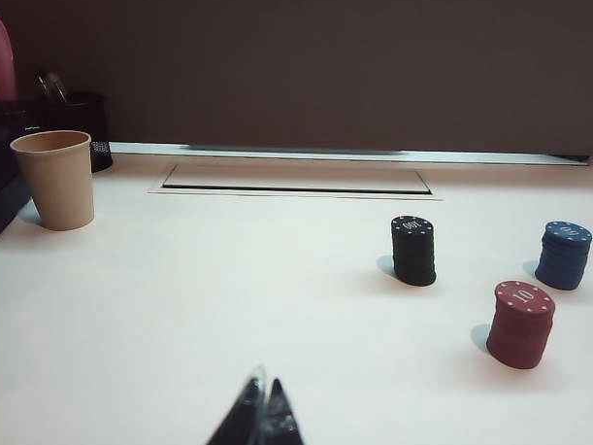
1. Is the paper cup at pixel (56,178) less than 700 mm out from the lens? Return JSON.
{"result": true}
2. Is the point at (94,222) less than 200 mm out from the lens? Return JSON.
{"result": false}
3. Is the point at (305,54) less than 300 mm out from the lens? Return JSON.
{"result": false}
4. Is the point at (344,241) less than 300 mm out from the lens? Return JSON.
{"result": false}
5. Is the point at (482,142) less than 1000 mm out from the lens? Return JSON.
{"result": true}
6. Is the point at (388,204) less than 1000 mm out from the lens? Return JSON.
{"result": true}
